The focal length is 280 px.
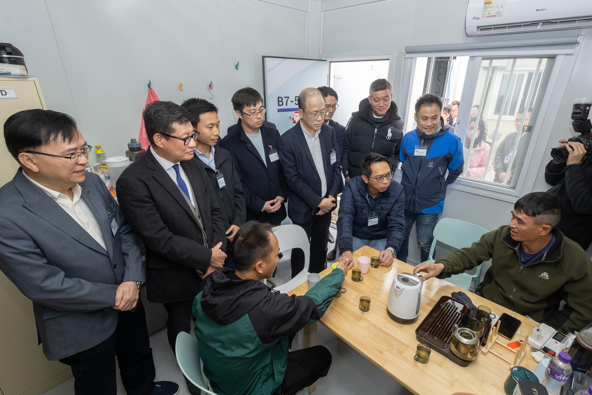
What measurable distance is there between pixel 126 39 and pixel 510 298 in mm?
3608

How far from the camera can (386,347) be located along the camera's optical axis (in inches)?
49.9

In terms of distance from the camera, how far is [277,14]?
3.62m

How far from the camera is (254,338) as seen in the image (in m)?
1.15

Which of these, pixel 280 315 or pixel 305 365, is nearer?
pixel 280 315

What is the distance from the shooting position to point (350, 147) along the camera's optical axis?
10.3ft

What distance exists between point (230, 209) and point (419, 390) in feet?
5.30

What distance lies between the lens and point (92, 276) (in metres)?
1.35

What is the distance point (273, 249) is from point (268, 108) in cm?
281

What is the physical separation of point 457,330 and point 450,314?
0.67 feet

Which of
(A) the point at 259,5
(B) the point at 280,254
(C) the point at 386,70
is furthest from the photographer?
(C) the point at 386,70

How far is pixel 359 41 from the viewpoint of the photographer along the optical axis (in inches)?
141

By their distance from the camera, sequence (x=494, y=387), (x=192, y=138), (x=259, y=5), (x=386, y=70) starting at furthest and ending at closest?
(x=386, y=70)
(x=259, y=5)
(x=192, y=138)
(x=494, y=387)

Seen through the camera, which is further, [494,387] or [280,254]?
[280,254]

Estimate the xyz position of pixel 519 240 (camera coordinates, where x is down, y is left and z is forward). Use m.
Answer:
(0.24, -1.26, 1.60)

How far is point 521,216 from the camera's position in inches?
60.9

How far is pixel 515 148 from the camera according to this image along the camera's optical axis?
2775 mm

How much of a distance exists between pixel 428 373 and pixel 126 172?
5.59ft

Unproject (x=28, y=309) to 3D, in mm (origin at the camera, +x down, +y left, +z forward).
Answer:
(698, 1666, 1772)

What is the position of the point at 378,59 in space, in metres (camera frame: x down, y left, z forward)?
(-1.70, -1.01, 3.51)

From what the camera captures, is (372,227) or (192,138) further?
(372,227)

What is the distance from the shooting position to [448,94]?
351 centimetres

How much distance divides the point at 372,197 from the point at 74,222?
1843 mm
